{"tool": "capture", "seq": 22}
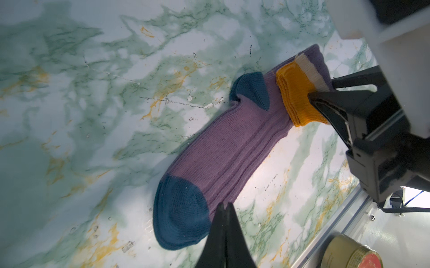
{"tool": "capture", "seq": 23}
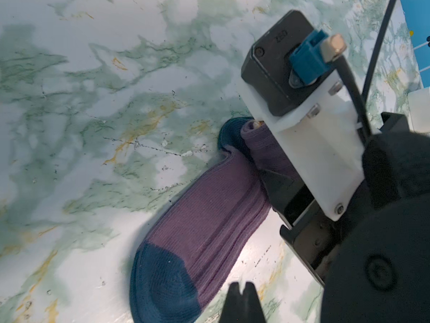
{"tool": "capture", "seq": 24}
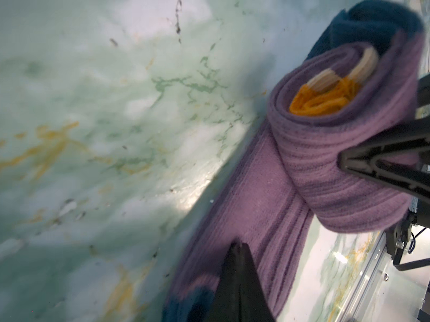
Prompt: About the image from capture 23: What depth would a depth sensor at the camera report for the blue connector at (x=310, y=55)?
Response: 8 cm.

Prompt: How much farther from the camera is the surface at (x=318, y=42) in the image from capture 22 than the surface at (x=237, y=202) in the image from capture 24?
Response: 16 cm.

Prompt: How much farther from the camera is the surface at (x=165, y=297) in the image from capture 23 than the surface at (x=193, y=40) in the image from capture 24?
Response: 12 cm.

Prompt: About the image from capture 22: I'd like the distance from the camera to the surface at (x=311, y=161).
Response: 24 cm.

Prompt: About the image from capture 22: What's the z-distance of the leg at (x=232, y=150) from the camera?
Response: 17 cm.

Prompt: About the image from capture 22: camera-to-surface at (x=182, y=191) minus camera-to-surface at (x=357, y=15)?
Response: 7 cm.

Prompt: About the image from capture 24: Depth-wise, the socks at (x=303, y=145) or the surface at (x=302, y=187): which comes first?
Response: The socks at (x=303, y=145).

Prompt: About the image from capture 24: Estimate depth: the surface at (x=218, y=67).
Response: 8 cm.

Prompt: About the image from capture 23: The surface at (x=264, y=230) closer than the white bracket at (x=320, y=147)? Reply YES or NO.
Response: NO.

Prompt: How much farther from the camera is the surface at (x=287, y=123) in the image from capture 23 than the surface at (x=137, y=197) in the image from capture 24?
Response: 3 cm.

